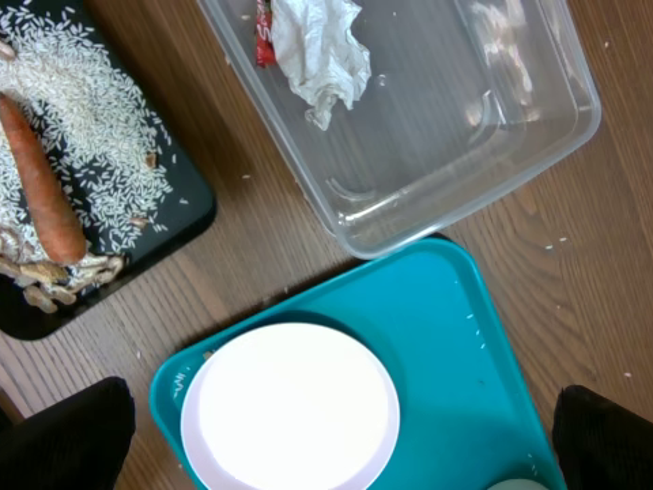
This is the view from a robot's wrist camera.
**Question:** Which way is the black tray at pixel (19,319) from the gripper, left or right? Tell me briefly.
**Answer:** Left!

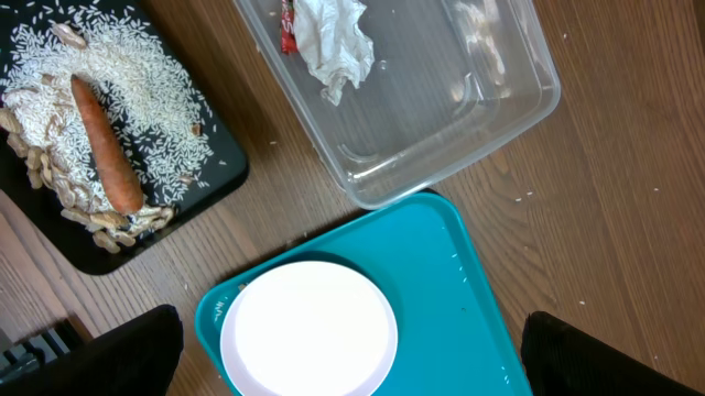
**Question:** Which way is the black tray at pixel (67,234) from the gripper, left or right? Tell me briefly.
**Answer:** Left!

